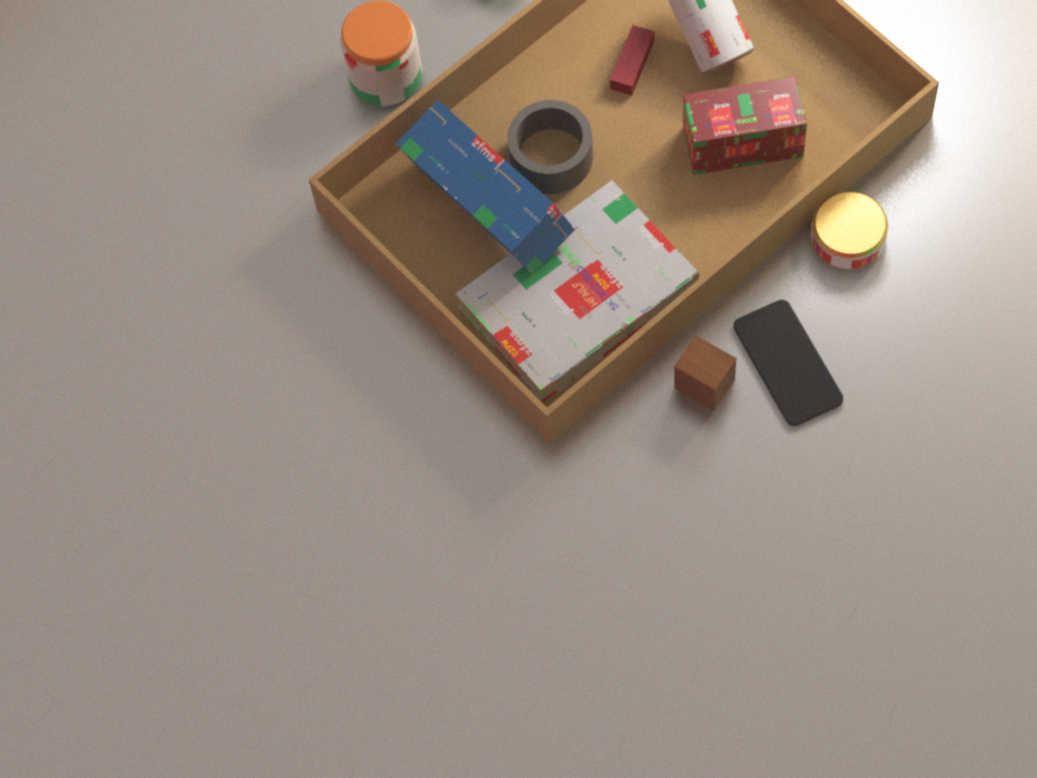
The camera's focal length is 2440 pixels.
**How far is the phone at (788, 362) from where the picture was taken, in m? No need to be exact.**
2.7 m

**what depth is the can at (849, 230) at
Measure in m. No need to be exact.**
2.7 m

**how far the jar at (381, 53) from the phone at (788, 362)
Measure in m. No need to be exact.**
0.6 m

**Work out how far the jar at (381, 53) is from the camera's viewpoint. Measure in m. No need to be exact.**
2.8 m

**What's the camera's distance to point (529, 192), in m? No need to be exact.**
2.7 m

